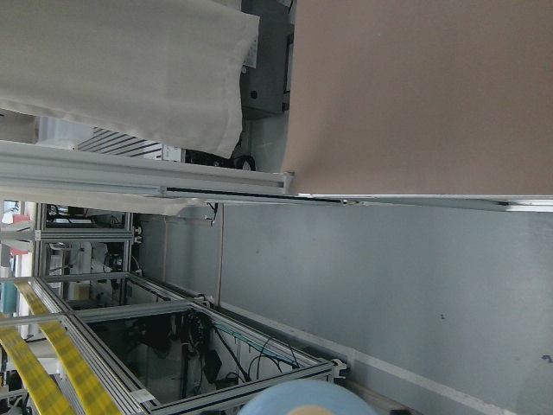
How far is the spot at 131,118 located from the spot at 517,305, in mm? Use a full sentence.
distance from the spot at 131,118 to the spot at 517,305 is roughly 1185 millimeters
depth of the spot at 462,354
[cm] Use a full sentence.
Seen from the camera, the spot at 462,354 lies at a depth of 126 centimeters.
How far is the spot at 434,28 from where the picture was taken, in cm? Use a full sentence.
From the lens, the spot at 434,28 is about 44 centimeters away.
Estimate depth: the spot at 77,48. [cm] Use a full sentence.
The estimated depth of the spot at 77,48 from the camera is 98 centimeters.
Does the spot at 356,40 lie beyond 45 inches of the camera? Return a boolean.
False
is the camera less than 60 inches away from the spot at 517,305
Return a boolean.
True
